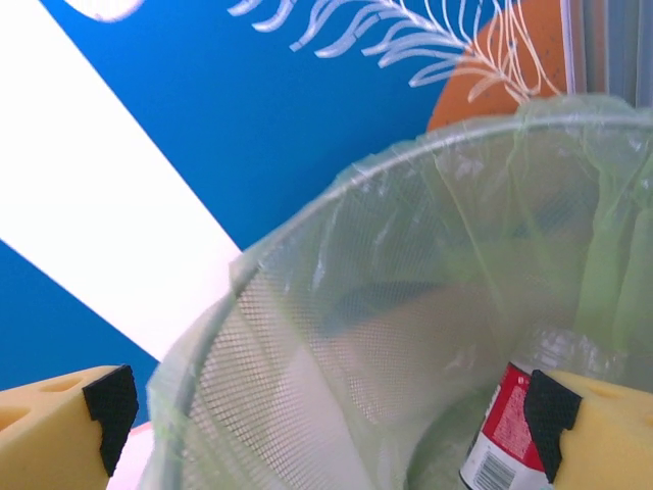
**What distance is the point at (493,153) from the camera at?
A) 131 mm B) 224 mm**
B

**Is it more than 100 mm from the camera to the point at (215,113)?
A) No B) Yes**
B

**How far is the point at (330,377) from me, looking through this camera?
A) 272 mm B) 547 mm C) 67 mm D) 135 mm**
A

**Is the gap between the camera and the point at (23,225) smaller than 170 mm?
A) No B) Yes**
A

